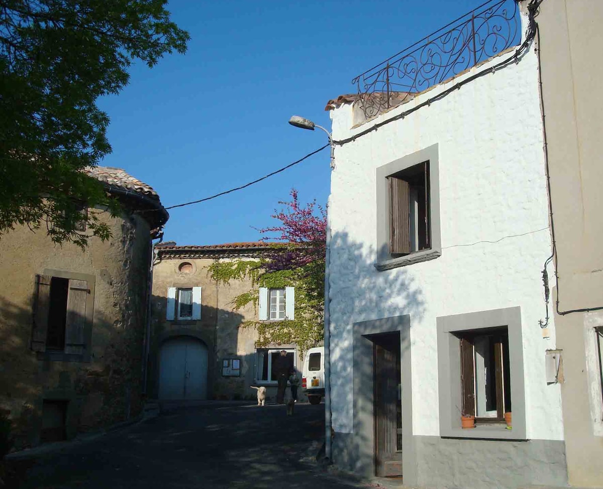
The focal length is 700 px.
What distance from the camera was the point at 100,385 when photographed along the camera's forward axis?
16.6 metres

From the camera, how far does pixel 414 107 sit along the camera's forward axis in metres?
11.1

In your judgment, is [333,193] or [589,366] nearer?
[589,366]

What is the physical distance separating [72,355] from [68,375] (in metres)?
0.45

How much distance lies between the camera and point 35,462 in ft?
41.3

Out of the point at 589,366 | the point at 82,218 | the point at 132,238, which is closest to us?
the point at 589,366

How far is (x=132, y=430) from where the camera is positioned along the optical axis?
16406mm

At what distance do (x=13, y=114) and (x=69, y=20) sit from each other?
165 centimetres

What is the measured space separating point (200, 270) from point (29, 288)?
15.2 m

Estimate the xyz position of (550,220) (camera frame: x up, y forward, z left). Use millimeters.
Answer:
(295, 8664, -3085)

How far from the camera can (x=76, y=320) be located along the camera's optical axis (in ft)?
52.9

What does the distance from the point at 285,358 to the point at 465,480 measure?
65.7ft

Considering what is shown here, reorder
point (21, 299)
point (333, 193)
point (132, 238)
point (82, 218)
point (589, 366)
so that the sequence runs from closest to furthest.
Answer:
point (589, 366) < point (82, 218) < point (333, 193) < point (21, 299) < point (132, 238)

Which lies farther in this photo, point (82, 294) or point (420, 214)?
point (82, 294)

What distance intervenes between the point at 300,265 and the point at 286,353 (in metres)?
9.10

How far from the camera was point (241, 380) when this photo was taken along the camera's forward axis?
2912 centimetres

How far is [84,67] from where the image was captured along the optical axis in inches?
377

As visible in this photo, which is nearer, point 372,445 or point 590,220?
point 590,220

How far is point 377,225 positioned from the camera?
1160cm

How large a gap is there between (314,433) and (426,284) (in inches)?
234

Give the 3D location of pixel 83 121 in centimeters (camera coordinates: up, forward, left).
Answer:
(168, 958, 298)

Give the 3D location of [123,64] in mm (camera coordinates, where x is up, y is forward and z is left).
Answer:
(2559, 9953, 2523)

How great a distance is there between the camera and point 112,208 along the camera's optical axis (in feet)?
33.0
